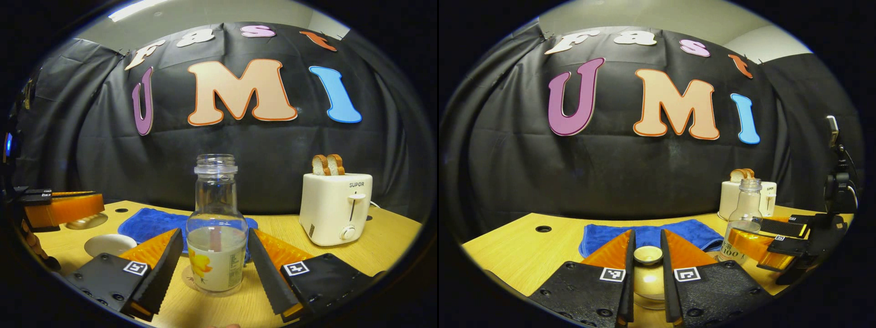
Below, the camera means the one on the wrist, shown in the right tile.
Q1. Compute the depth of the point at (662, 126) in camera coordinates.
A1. 46.9 cm.

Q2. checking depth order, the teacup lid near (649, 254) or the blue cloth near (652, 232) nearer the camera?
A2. The teacup lid.

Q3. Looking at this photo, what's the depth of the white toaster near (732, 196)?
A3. 44.3 cm.

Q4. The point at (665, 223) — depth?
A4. 45.9 cm.

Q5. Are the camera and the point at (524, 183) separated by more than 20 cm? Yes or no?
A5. Yes.

